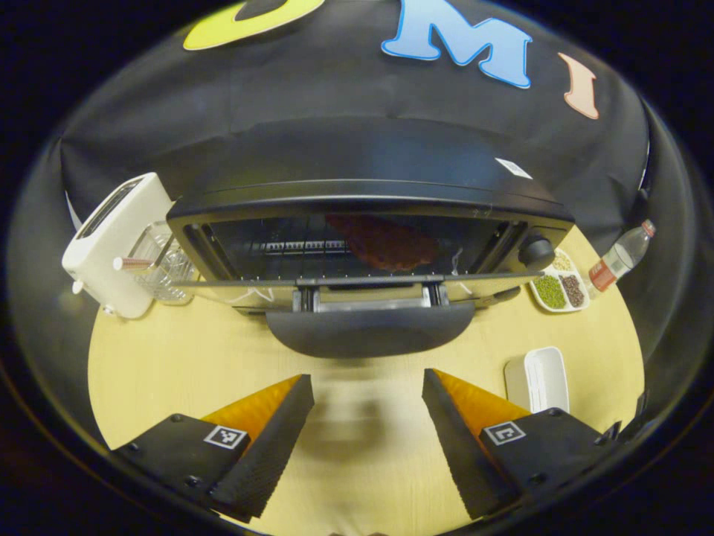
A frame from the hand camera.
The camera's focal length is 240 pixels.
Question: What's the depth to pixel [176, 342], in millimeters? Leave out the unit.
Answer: 226

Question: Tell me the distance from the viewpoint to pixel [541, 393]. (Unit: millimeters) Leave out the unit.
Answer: 190

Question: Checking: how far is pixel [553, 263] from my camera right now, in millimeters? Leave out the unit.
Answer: 312

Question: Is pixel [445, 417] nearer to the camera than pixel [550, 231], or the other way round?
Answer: pixel [445, 417]

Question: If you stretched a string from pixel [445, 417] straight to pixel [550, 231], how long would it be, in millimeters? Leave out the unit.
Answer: 183

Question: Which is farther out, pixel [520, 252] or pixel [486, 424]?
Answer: pixel [520, 252]

